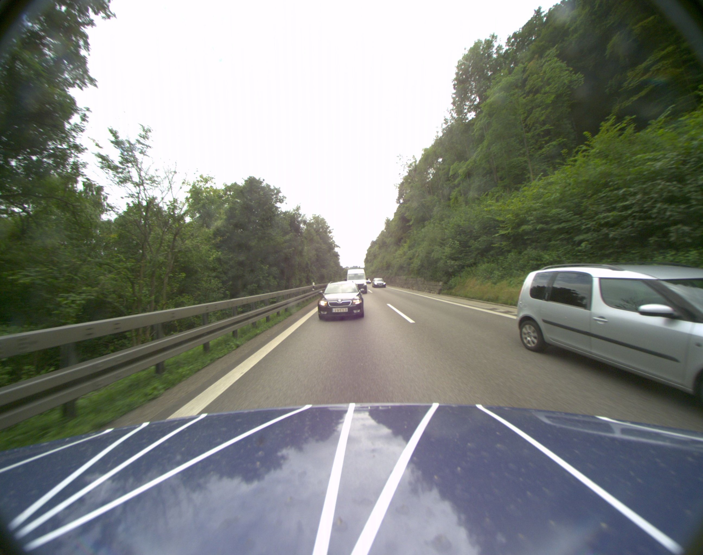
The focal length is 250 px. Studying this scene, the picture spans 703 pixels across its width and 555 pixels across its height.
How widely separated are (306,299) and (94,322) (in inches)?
380

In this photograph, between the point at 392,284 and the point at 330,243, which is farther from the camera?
the point at 330,243

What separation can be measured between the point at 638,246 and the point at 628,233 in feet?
4.27

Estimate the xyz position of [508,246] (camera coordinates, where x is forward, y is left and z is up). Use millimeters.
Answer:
(15799, -9959, 2165)

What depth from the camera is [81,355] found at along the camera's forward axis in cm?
283

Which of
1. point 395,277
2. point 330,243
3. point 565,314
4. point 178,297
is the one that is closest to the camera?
point 565,314

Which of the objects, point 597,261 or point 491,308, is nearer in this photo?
point 491,308

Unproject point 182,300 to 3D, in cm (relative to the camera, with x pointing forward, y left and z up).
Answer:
(1392, 959, -116)

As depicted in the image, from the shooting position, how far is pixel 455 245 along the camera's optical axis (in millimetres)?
19687

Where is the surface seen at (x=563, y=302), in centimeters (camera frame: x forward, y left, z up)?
(515, -440, -47)

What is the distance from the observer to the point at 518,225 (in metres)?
15.3

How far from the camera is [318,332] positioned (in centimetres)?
791

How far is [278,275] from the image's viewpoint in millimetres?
30067

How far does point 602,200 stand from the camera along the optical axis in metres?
11.4

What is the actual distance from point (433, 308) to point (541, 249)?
24.9 feet

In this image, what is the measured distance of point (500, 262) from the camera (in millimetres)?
15628

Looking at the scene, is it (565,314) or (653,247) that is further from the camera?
(653,247)

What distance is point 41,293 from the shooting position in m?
8.44

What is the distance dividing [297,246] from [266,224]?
9.92m

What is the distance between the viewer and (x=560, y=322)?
4.07 m

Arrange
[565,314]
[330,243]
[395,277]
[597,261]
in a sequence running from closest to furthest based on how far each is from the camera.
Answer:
[565,314], [597,261], [395,277], [330,243]

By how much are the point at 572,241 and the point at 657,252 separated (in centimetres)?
278

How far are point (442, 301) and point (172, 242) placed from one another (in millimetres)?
15165
